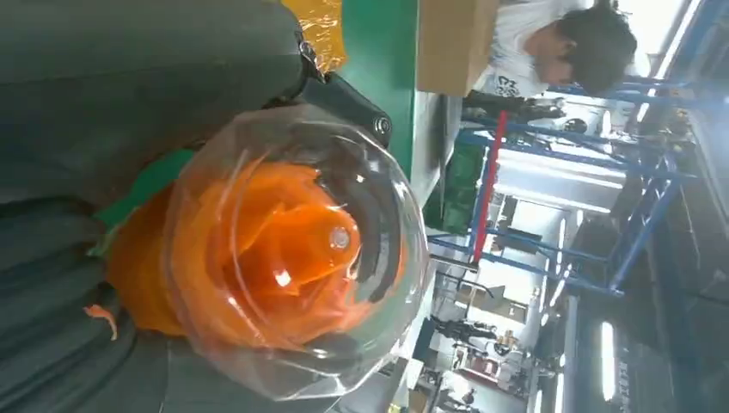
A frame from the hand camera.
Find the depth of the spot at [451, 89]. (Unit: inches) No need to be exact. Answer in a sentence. Seen from the camera, the spot at [451, 89] lies at a depth of 35 in.
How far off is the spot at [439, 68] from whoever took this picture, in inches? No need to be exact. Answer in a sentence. Judging by eye, the spot at [439, 68] is 34 in from the camera.
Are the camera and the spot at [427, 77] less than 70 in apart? yes
